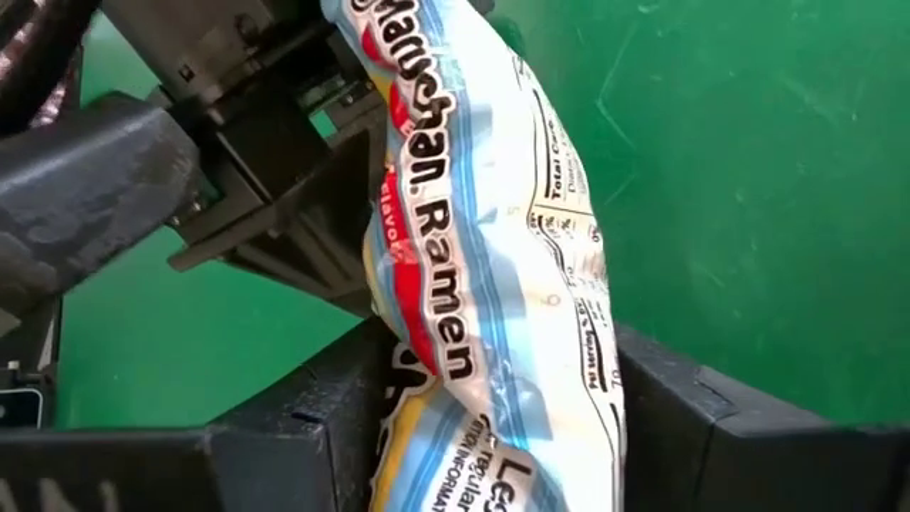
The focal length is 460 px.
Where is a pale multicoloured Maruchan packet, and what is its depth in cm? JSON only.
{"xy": [501, 441], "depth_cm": 7.0}
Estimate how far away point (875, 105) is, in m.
0.127
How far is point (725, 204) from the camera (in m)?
0.140
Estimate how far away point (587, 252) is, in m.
0.082
